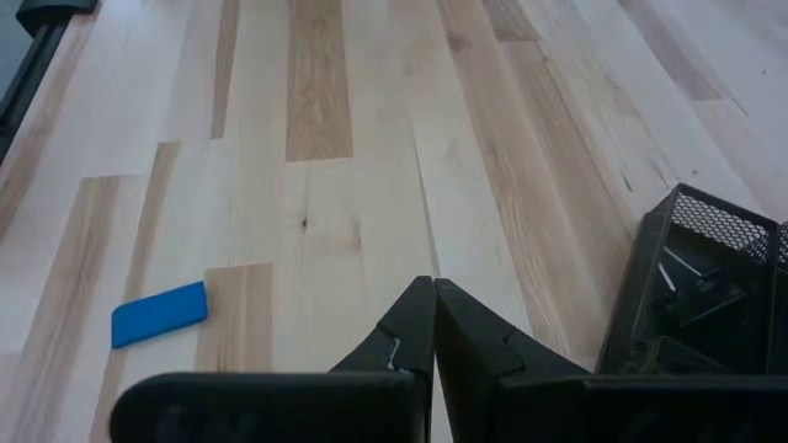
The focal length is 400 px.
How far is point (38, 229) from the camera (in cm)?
23.8
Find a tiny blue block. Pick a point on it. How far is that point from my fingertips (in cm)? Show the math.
Where the fingertips would meet: at (434, 292), depth ≈ 10.9 cm
Tiny blue block: at (174, 309), depth ≈ 20.9 cm
Forward = object depth - fingertip depth = 20.9 - 10.9 = 10.0 cm
Right of the fingertips ≈ -12.8 cm
Down from the fingertips ≈ 2.7 cm
Distance = √(forward² + right² + down²) = √(10.0² + (-12.8)² + 2.7²) = 16.5 cm
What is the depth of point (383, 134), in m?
0.285
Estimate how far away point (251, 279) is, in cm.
22.6
